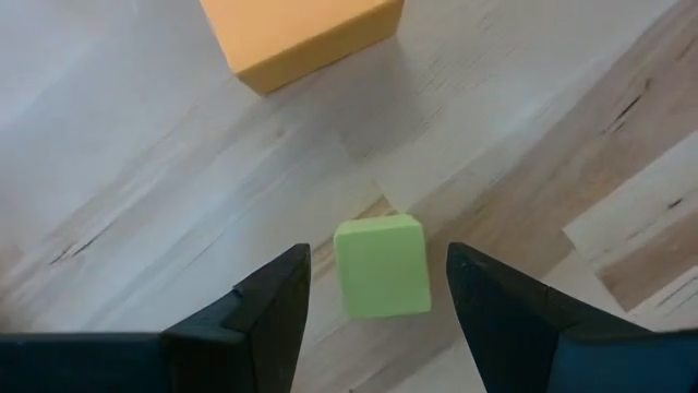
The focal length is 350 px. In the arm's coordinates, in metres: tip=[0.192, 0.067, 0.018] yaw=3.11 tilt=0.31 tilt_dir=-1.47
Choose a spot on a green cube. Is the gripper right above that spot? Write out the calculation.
Green cube: at (380, 265)
Spot straight below the gripper: (383, 259)
Offset right in the picture: about -0.001 m
Offset up in the picture: about -0.002 m
Picture right, in the arm's axes = (cos(yaw), sin(yaw)) = (cos(3.11), sin(3.11)) = (-1.000, 0.032)
Picture up, in the arm's axes = (-sin(yaw), cos(yaw)) = (-0.032, -1.000)
Move = offset right * picture right + offset up * picture up = -0.001 * (-1.000, 0.032) + (-0.002) * (-0.032, -1.000) = (0.001, 0.002) m
Target = tip + move = (0.192, 0.067) + (0.001, 0.002) = (0.193, 0.069) m
Distance to move = sqrt(0.001^2 + 0.002^2) = 0.002 m
Lined up (within 0.02 m)? 0.002 < 0.02, so yes
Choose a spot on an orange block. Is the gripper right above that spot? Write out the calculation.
Orange block: at (300, 32)
Spot straight below the gripper: (383, 259)
Offset right in the picture: about -0.025 m
Offset up in the picture: about 0.072 m
Picture right, in the arm's axes = (cos(yaw), sin(yaw)) = (cos(3.11), sin(3.11)) = (-1.000, 0.032)
Picture up, in the arm's axes = (-sin(yaw), cos(yaw)) = (-0.032, -1.000)
Move = offset right * picture right + offset up * picture up = -0.025 * (-1.000, 0.032) + 0.072 * (-0.032, -1.000) = (0.023, -0.073) m
Target = tip + move = (0.192, 0.067) + (0.023, -0.073) = (0.215, -0.006) m
Distance to move = sqrt(0.023^2 + (-0.073)^2) = 0.077 m
Lined up (within 0.02 m)? 0.077 >= 0.02, so no
